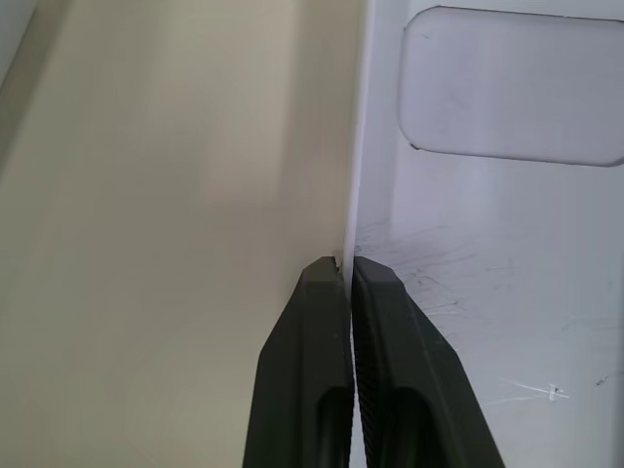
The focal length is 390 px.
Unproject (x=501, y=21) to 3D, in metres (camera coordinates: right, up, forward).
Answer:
(0.054, 0.059, 0.106)

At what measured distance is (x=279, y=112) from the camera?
0.11 meters

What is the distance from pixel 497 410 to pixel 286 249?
0.224ft

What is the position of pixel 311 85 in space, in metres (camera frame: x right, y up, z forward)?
(0.001, 0.042, 0.109)

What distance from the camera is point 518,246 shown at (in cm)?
10.2

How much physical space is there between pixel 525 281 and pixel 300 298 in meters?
0.06

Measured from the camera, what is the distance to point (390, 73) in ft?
0.35

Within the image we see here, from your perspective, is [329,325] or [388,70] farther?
[388,70]

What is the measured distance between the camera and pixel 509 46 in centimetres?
10.6

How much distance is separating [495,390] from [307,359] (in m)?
0.06

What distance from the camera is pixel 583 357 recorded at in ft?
0.32

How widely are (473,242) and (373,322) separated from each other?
1.90 inches

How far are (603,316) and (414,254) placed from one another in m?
0.05

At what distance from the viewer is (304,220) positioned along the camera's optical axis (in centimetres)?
10.4

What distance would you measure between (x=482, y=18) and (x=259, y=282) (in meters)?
0.10

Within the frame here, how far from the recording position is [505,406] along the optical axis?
0.10 m

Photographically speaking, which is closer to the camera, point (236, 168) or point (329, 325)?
point (329, 325)

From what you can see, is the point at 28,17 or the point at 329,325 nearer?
the point at 329,325

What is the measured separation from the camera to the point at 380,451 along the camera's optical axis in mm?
64

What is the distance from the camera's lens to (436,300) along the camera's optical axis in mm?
101

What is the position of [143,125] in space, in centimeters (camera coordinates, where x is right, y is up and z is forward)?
(-4.7, 3.1, 11.0)
